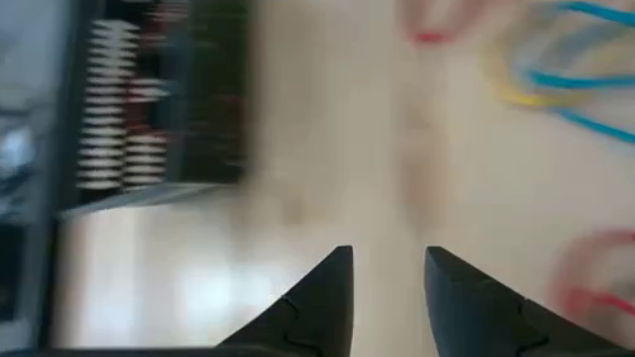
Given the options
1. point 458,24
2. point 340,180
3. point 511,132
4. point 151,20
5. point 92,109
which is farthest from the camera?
point 151,20

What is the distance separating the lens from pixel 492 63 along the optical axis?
0.486 feet

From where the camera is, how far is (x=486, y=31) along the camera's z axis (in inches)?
5.99

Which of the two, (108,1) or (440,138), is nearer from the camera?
(440,138)

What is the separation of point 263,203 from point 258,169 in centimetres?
2.0

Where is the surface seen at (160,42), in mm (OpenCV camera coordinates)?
(-100, -87, 274)

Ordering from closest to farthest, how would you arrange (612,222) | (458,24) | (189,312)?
(612,222)
(458,24)
(189,312)

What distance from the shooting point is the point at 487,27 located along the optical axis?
15.2 centimetres

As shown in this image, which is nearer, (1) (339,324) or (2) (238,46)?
(1) (339,324)

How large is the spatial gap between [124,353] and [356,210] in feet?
0.47

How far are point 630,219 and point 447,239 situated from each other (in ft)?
0.19

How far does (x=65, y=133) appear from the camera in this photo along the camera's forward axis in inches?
10.17

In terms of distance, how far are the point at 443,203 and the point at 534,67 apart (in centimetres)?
5.7

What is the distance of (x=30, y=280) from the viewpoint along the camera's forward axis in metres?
0.37

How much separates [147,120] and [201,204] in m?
0.06

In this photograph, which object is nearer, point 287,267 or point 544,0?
point 544,0

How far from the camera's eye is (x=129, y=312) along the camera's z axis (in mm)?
283

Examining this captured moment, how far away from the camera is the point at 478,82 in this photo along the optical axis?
0.494 feet

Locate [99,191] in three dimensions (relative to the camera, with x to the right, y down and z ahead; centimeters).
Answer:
(-13.1, 0.8, 25.8)

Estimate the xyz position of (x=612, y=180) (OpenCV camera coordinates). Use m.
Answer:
(0.090, 0.000, 0.116)

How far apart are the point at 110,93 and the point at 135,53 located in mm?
33

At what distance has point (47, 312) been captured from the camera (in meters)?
0.36

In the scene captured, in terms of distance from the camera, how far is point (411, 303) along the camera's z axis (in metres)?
0.15
